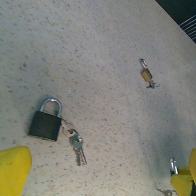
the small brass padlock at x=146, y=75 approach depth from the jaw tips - 0.27 meters
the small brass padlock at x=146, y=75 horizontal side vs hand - Right
